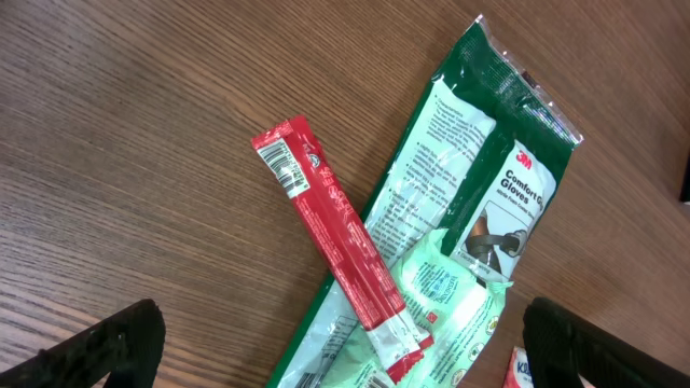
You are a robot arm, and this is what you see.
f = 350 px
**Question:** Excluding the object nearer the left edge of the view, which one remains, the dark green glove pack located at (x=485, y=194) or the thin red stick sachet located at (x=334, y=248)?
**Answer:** The dark green glove pack.

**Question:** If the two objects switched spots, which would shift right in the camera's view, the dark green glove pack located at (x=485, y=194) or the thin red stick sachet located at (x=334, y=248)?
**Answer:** The thin red stick sachet.

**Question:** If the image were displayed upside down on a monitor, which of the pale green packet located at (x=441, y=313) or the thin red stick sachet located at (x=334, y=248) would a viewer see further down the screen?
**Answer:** The thin red stick sachet.

